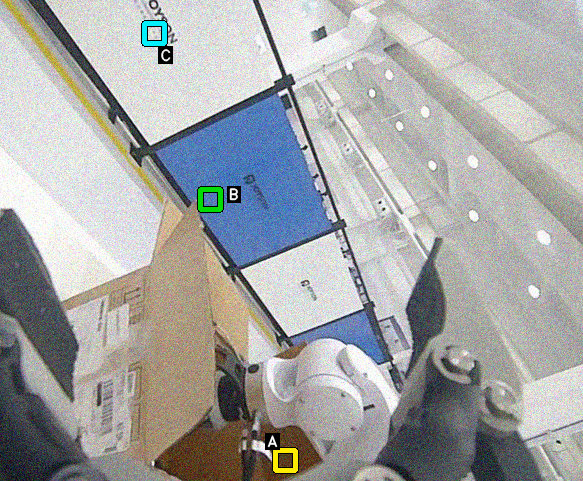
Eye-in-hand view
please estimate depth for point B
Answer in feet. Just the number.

10.6

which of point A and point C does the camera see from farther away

point C

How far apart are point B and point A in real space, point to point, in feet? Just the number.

9.2

